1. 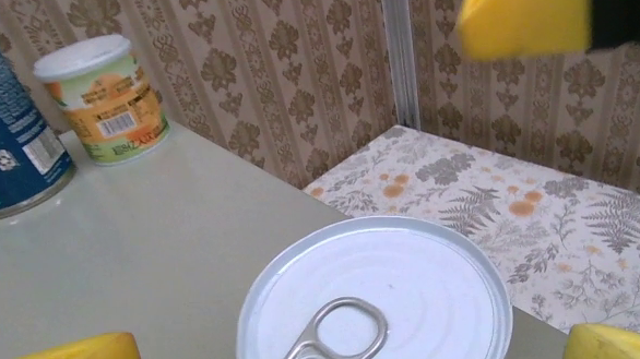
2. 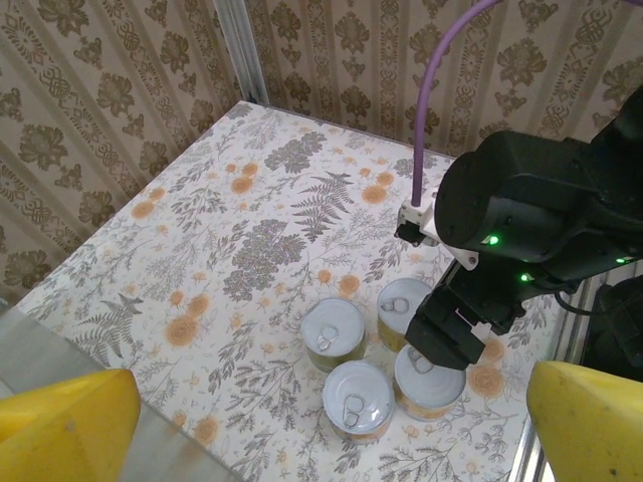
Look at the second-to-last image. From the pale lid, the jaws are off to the left as seen in the photo.
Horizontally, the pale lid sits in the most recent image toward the right.
